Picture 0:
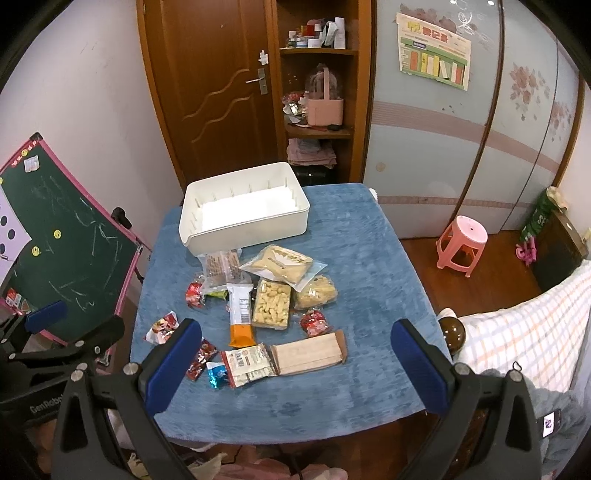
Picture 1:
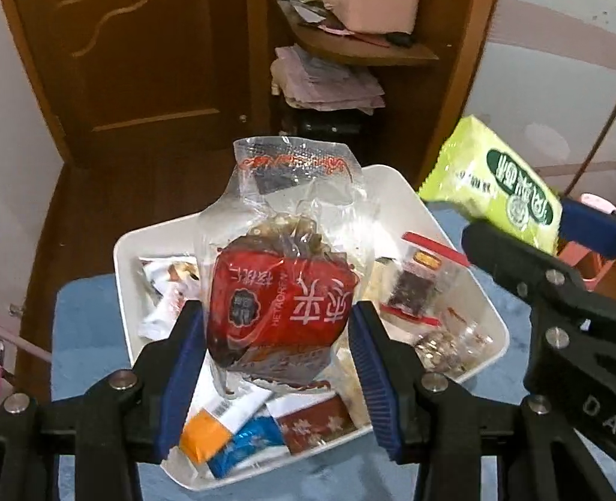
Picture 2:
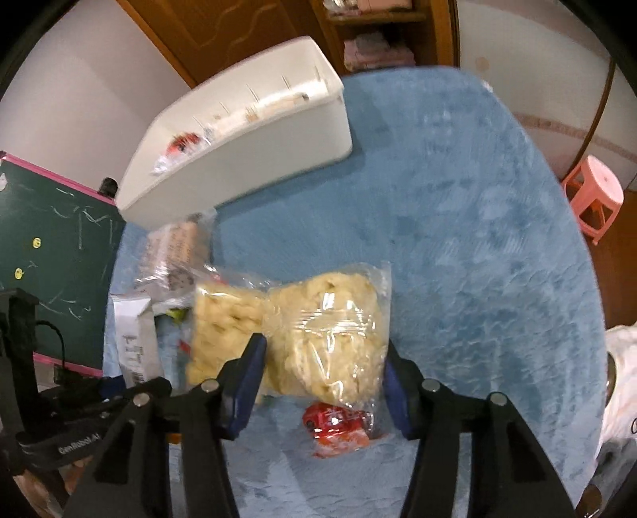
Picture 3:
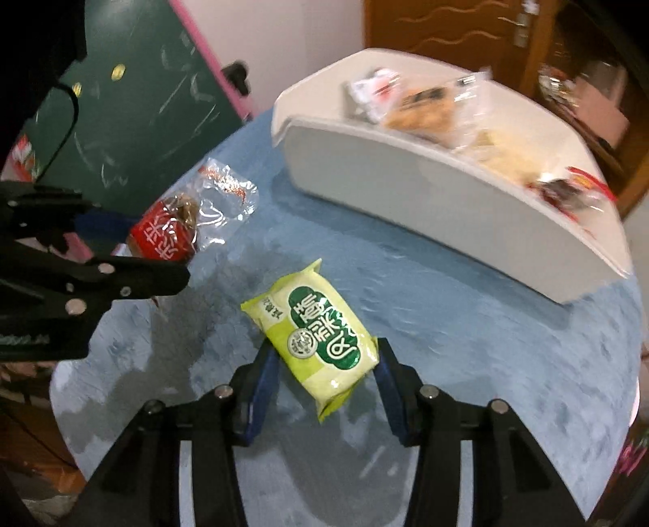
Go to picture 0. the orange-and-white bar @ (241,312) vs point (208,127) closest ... the orange-and-white bar @ (241,312)
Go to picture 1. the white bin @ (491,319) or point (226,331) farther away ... the white bin @ (491,319)
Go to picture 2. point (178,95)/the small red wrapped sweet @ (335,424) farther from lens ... point (178,95)
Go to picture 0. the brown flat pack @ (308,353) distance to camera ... 36.4 centimetres
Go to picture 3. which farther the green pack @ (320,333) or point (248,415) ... the green pack @ (320,333)
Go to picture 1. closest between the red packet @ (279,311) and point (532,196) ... the red packet @ (279,311)
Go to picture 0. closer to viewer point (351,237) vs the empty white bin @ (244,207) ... point (351,237)
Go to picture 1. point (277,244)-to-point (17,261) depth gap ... 82.7 centimetres
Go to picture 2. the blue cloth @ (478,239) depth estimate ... 16.4 centimetres
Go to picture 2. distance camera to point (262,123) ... 17.1 centimetres
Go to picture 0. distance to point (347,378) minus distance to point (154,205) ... -96.8 centimetres
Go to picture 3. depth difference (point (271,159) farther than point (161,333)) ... 7.4 centimetres
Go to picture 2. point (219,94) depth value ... 30.8 centimetres
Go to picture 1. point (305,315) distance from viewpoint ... 10.3 centimetres
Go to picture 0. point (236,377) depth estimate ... 32.9 centimetres
